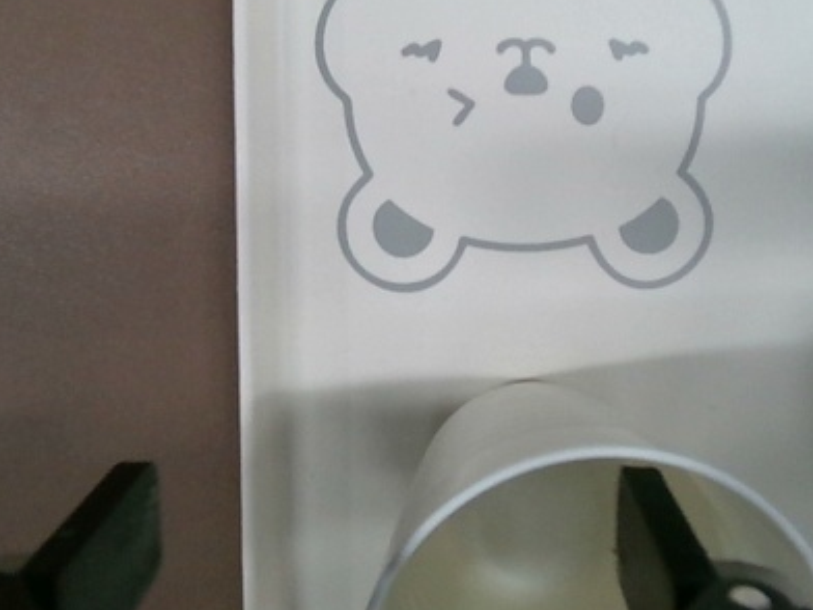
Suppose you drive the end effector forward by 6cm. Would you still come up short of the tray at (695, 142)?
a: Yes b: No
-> b
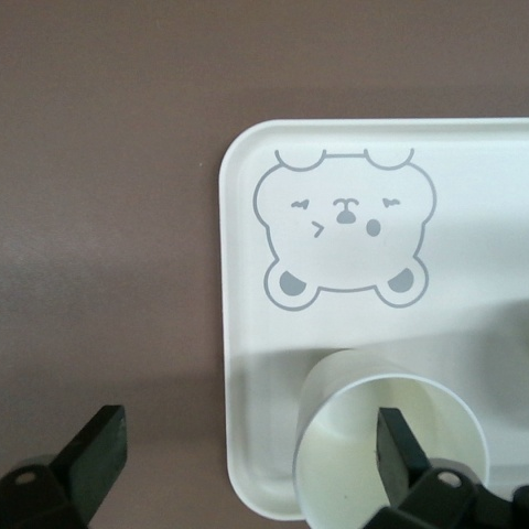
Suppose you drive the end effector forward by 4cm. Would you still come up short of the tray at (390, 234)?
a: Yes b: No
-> a
